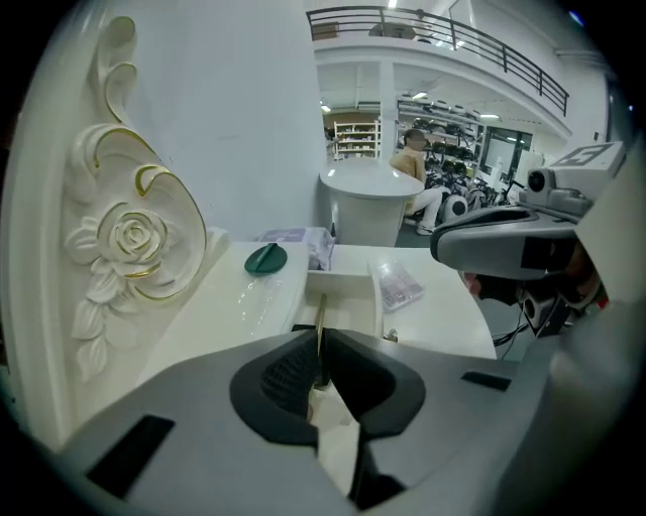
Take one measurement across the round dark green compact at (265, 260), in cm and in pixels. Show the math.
Physical span ≈ 5.5 cm
Edge pixels: (245, 271), (285, 251)
Span in the image = √((285 − 245)² + (271 − 251)²) = 45 px
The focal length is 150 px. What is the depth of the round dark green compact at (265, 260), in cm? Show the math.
Depth = focal length × physical span / span in the image = 150 × 5.5 / 45 = 18.3 cm
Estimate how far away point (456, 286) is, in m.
0.231
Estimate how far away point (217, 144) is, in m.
0.205
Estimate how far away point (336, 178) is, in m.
0.870
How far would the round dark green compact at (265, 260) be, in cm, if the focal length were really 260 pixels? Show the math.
Depth = focal length × physical span / span in the image = 260 × 5.5 / 45 = 31.8 cm
